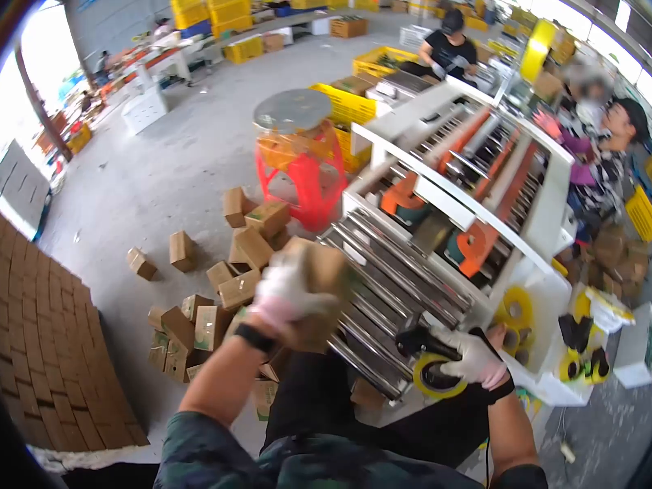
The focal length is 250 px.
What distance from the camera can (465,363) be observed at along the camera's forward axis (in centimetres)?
31.7

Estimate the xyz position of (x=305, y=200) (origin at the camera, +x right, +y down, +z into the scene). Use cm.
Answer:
(-9.5, -20.2, 112.7)

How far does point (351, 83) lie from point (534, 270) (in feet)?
6.392

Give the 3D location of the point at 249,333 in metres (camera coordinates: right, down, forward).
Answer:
(-0.106, 0.122, 0.315)

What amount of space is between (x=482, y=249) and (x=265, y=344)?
1.669 ft

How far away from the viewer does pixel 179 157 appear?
5.872 ft

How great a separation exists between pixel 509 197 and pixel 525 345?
731mm

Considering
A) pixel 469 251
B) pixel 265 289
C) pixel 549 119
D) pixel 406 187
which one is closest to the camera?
pixel 265 289

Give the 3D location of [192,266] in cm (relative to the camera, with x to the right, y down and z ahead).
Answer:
(-75.3, 12.7, 125.6)

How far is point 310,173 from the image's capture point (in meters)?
1.042

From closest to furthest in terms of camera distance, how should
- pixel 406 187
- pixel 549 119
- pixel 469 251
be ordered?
pixel 469 251 → pixel 406 187 → pixel 549 119

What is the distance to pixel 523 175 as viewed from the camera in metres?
0.625

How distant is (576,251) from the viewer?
112.0 centimetres

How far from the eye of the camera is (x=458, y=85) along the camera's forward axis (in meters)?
0.655

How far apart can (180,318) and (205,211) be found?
0.742 metres

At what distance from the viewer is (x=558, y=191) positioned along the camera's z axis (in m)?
0.425

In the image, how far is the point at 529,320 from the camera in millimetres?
877

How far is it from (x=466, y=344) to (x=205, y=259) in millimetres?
1287

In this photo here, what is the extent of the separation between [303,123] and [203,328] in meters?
0.884

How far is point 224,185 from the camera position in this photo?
1533mm

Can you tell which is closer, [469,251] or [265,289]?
[265,289]

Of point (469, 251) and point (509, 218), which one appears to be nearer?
point (469, 251)
